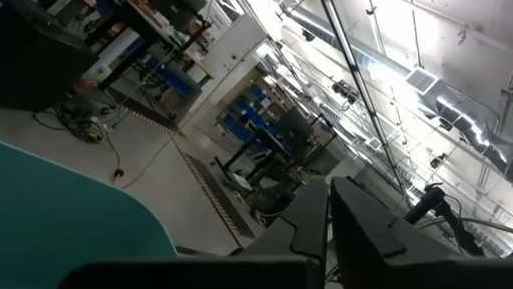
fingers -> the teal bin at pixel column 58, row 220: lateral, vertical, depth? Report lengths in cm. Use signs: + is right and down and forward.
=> [-22.0, +11.1, +13.8]
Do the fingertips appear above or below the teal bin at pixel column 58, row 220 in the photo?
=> above
